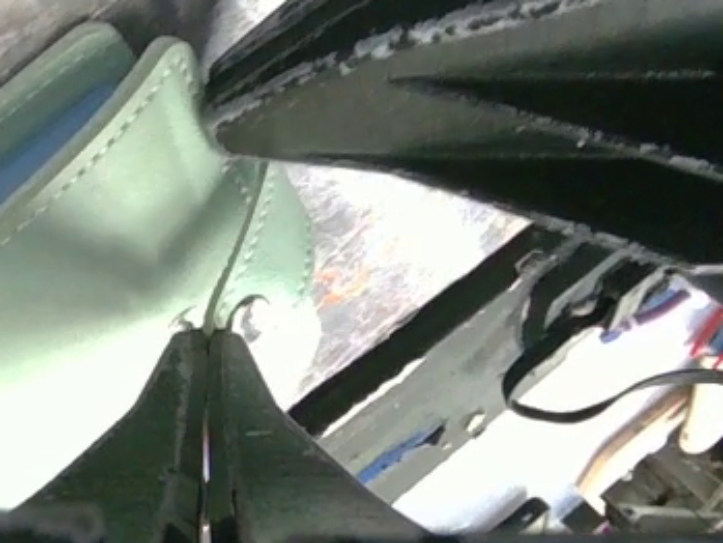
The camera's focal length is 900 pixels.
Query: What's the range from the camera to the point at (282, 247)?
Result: 15.0 cm.
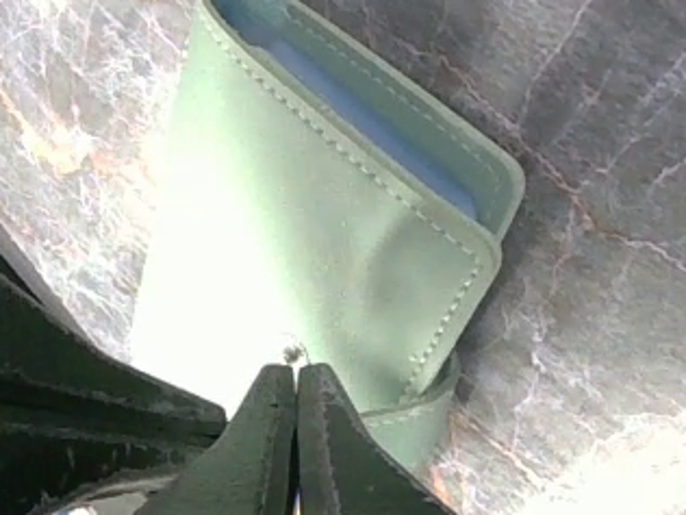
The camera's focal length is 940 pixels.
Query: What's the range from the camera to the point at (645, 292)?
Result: 15.2 cm.
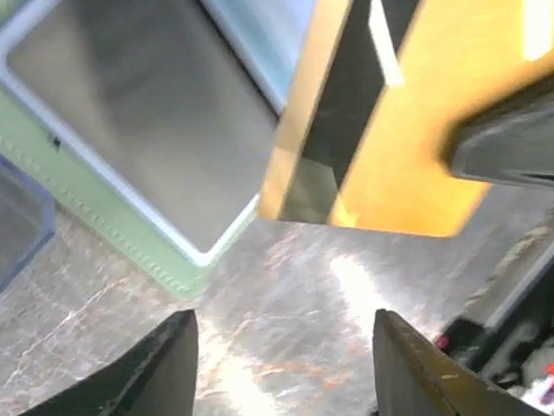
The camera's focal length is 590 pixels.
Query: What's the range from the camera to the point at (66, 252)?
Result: 17.7 cm.
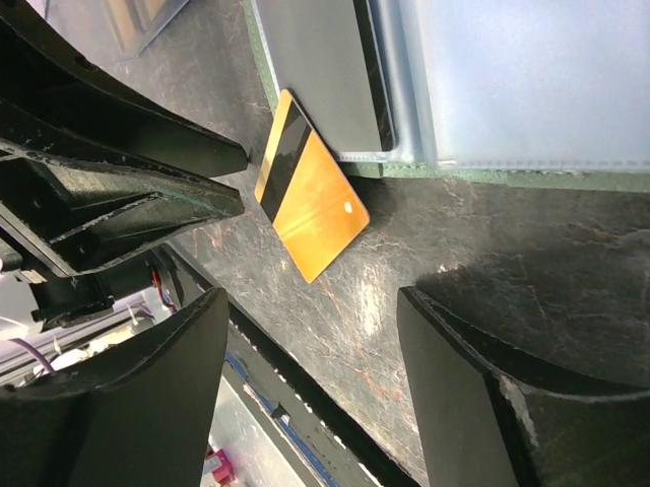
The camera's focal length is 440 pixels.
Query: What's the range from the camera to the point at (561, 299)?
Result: 10.3 cm.
